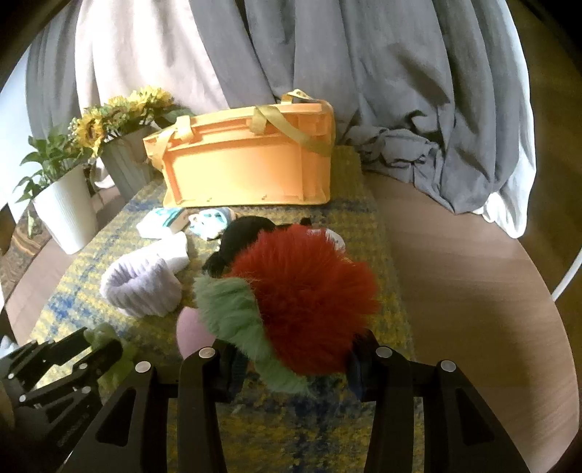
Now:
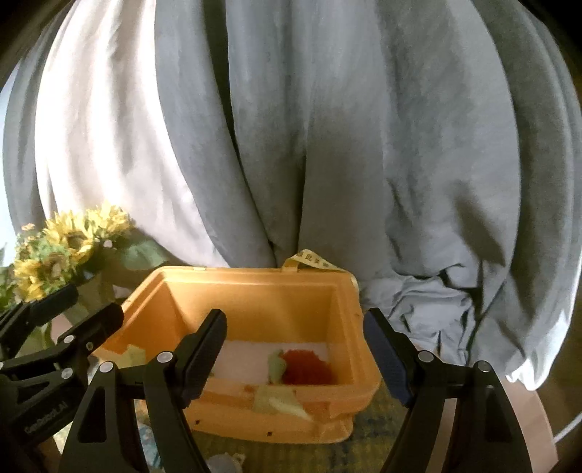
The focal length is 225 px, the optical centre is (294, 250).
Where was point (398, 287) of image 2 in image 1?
[374, 133]
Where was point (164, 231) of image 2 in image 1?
[196, 102]
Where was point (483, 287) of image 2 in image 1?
[440, 127]
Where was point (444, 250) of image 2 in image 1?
[403, 98]
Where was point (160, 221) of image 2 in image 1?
[193, 96]
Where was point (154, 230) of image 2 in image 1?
[189, 102]
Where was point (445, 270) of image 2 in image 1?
[410, 119]
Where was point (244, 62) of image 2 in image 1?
out of view
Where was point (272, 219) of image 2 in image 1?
[275, 78]
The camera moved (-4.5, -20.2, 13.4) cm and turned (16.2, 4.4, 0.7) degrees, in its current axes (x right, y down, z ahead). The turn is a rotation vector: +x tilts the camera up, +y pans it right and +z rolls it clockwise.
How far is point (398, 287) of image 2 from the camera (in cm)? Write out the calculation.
In image 1: (374, 133)
Lens distortion: too large to triangulate
Estimated depth ≈ 37.3 cm
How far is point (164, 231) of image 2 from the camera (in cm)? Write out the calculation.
In image 1: (196, 102)
Lens distortion: too large to triangulate
Estimated depth ≈ 36.7 cm
